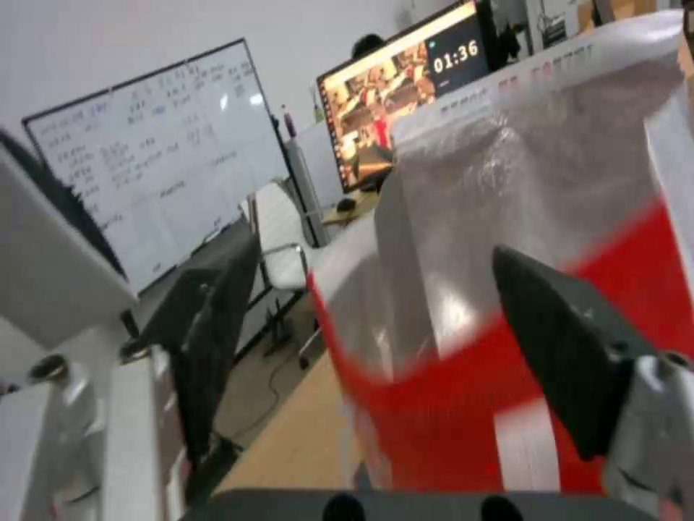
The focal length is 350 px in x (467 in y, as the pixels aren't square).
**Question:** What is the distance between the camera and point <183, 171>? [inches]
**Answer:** Estimated at 104.8 inches.

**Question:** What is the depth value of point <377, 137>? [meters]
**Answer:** Depth: 1.421 meters.

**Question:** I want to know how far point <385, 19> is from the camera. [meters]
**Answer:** Looks like 4.517 meters.

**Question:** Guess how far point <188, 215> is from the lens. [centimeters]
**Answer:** Looks like 266.4 centimeters.

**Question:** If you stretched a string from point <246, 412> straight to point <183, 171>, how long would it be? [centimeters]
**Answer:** Looks like 142.7 centimeters.

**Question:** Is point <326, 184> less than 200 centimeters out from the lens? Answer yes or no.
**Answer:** no

